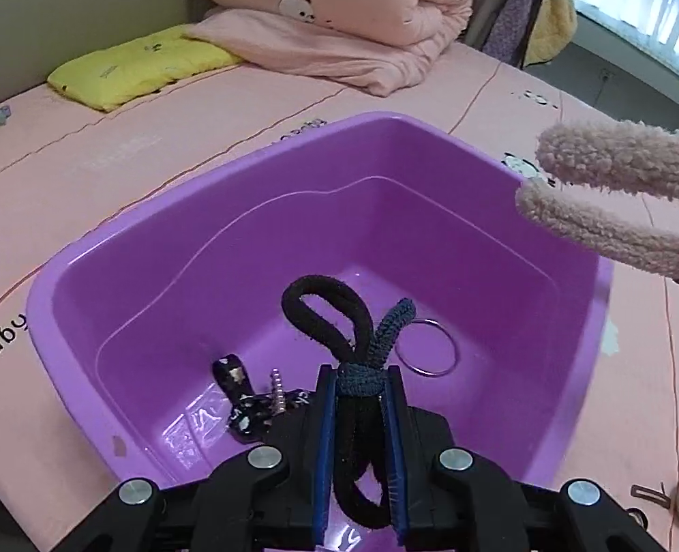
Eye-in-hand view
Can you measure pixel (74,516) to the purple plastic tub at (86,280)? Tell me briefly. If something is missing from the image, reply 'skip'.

Around 7.9 inches.

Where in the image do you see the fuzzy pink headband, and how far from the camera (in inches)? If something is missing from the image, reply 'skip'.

(652,206), 31.7 inches

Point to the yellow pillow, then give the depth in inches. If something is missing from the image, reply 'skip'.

(133,69), 27.6 inches

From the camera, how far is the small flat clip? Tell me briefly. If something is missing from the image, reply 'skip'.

Roughly 12.5 inches from the viewpoint.

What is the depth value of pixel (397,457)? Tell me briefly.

Depth: 3.3 inches.

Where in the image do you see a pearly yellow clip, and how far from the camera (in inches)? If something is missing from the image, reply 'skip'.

skip

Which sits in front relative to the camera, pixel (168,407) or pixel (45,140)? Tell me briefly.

pixel (168,407)

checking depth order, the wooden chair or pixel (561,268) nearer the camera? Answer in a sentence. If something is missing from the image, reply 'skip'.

skip

